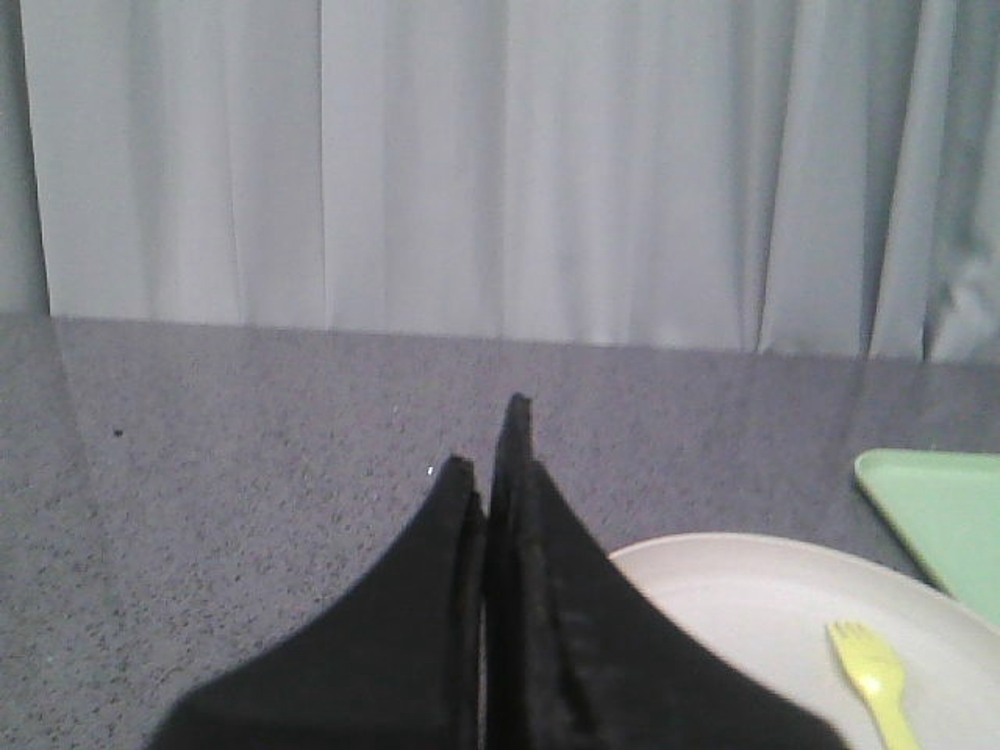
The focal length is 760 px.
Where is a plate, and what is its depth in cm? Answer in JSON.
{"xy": [750, 611], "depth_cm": 39.3}
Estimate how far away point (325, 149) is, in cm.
73.0
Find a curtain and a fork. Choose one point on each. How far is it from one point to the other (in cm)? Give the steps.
Curtain: pixel (471, 157), depth ≈ 72.7 cm
Fork: pixel (875, 680), depth ≈ 34.6 cm
Gap in the image plane ≈ 38.1 cm
Depth gap = 72.7 - 34.6 = 38.1 cm
Straight-line distance = √(gap in the image plane² + depth gap²) = √(38.1² + 38.1²) = 53.9 cm
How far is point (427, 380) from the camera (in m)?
0.676
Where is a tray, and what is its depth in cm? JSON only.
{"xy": [938, 524], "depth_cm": 48.5}
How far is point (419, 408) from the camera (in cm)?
62.1
